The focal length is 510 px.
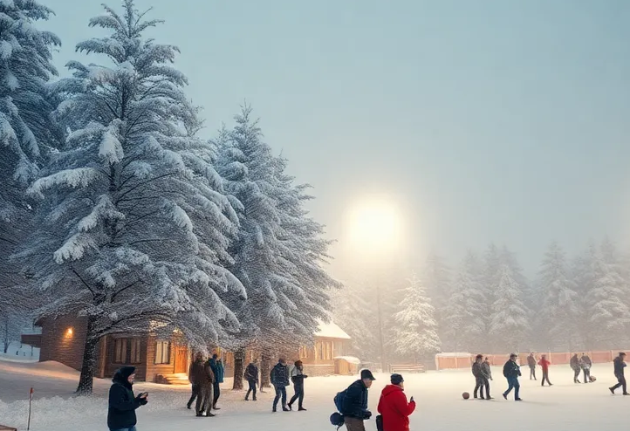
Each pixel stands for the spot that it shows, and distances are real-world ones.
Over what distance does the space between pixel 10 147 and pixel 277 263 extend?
1320 cm

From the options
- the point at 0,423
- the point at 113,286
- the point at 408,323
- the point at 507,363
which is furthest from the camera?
the point at 408,323

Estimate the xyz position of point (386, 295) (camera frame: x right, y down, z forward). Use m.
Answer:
(8.68, 10.22, 67.03)

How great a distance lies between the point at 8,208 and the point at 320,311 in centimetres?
1572

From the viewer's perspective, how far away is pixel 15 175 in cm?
1898

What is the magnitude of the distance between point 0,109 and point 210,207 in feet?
32.9

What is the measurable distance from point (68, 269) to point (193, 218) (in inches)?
203

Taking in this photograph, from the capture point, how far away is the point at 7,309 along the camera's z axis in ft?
71.2

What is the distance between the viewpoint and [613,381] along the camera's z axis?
106 feet

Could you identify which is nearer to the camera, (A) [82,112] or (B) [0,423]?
(B) [0,423]

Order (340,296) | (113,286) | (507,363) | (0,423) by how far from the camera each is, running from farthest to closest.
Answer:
(340,296) → (507,363) → (113,286) → (0,423)

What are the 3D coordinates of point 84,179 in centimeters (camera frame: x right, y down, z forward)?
(-813, -127, 1704)

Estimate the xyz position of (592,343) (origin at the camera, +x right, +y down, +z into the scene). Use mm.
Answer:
(31099, 14626, 63256)

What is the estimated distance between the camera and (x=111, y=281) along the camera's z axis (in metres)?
16.2

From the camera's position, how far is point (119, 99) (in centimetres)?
1992

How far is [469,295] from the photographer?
66.4 metres

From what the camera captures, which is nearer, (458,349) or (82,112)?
(82,112)

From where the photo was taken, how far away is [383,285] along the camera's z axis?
220ft

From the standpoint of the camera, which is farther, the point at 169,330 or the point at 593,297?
the point at 593,297

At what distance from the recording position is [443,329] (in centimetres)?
6765

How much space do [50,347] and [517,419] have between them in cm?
2891

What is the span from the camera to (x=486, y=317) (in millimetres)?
66198

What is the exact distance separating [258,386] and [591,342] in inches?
1916
